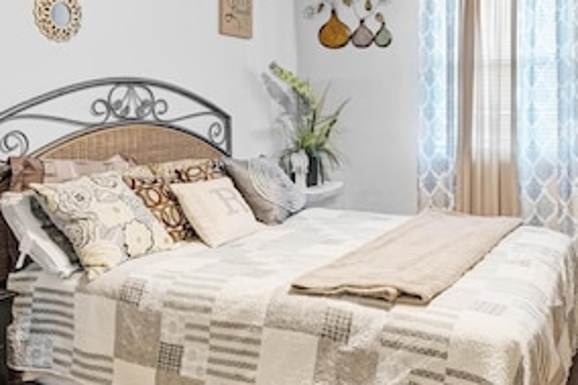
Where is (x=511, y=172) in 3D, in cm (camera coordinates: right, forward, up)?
(158, 432, 14)

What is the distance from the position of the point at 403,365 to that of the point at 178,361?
2.87 ft

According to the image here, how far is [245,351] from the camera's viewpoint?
2.32m

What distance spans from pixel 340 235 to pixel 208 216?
67cm

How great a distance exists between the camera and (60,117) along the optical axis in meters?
3.36

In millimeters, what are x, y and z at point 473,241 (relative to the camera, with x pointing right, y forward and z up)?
(850, 2869, -221)

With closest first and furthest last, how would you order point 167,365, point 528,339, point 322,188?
point 528,339, point 167,365, point 322,188

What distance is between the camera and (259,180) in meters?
3.71

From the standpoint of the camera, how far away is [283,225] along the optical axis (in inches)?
142

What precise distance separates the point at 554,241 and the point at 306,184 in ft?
7.35

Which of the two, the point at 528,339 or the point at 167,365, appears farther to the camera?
the point at 167,365

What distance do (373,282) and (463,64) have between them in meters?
2.66

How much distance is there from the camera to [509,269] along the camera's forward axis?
253 centimetres

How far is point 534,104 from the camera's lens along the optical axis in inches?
166

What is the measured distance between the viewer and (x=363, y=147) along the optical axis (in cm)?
502

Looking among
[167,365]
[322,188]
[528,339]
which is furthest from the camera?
[322,188]

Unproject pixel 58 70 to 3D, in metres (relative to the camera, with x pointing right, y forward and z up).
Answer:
(-1.16, 3.31, 0.63)

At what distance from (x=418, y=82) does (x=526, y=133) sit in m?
0.90

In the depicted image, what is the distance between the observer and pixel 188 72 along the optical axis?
13.6 ft

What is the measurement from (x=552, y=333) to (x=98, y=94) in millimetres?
2580

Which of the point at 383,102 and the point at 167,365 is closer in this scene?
the point at 167,365

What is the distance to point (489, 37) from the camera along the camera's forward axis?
4.29 m
